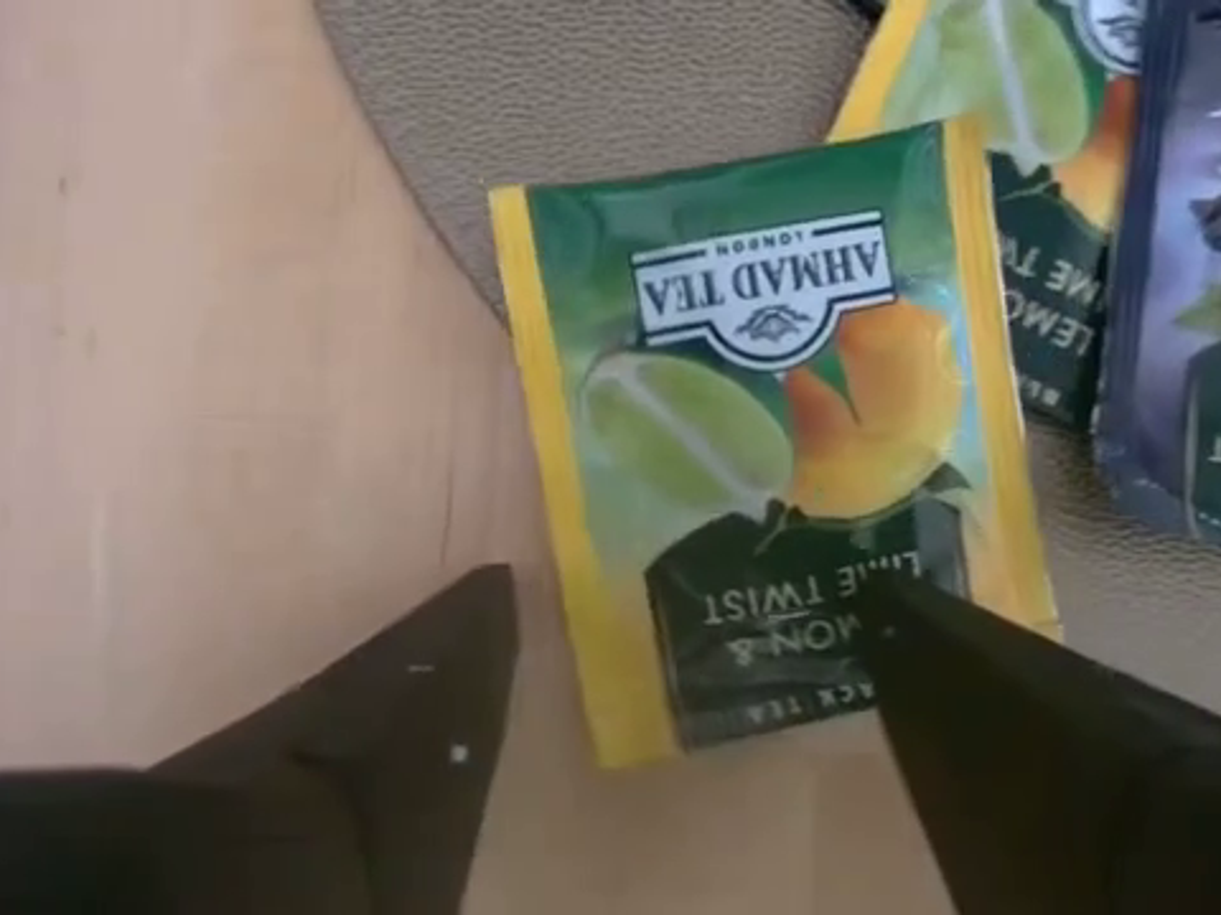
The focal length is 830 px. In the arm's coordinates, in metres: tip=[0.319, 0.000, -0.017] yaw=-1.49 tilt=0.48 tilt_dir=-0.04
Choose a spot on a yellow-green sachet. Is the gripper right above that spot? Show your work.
Yellow-green sachet: at (766, 420)
Spot straight below the gripper: (698, 603)
Gap right in the image ~ 0.007 m
Gap up in the image ~ 0.023 m
Image right, in the arm's axes = (cos(yaw), sin(yaw)) = (cos(-1.49), sin(-1.49)) = (0.081, -0.997)
Image up, in the arm's axes = (-sin(yaw), cos(yaw)) = (0.997, 0.081)
Move = gap right * image right + gap up * image up = 0.007 * (0.081, -0.997) + 0.023 * (0.997, 0.081) = (0.023, -0.005) m
Target = tip + move = (0.319, 0.000) + (0.023, -0.005) = (0.342, -0.005) m
Distance to move = sqrt(0.023**2 + (-0.005)**2) = 0.024 m
Lined up (within 0.02 m)? 0.024 >= 0.02, so no
